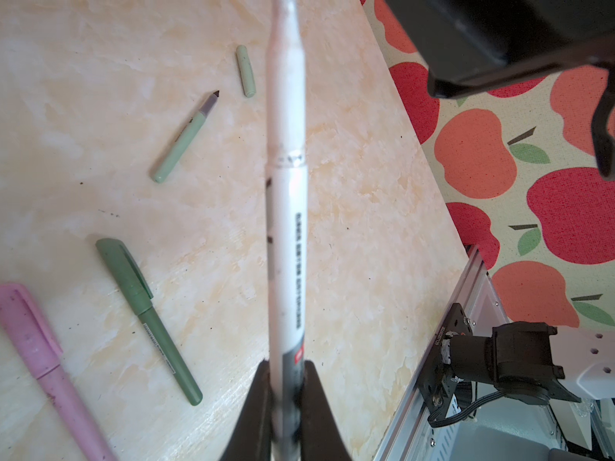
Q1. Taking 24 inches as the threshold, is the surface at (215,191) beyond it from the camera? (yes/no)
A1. no

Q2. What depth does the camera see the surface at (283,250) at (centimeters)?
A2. Estimated at 6.1 centimeters.

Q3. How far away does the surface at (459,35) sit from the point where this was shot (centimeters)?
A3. Estimated at 7.0 centimeters.

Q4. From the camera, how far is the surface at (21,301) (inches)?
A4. Looks like 5.6 inches.

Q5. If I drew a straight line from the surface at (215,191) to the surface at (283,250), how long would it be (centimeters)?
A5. approx 21.2 centimeters

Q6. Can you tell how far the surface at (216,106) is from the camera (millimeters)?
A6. Looks like 271 millimeters.

